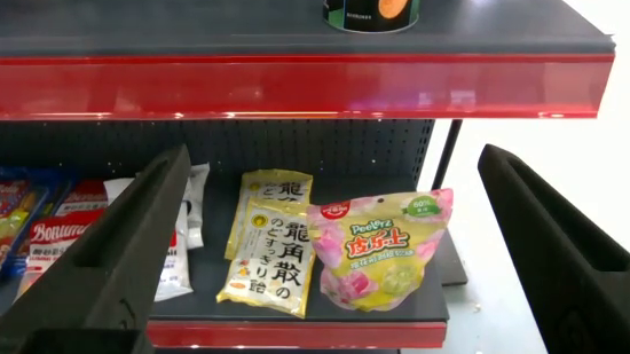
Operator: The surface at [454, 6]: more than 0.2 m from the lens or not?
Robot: Yes.
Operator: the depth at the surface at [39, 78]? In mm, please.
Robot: Approximately 234 mm.
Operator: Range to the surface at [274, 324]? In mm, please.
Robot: Approximately 553 mm.
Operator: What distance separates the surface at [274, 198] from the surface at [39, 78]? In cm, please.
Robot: Approximately 46.1 cm.
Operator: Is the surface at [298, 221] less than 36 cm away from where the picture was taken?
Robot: No.
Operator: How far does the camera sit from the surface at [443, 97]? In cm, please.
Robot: Approximately 24.4 cm.
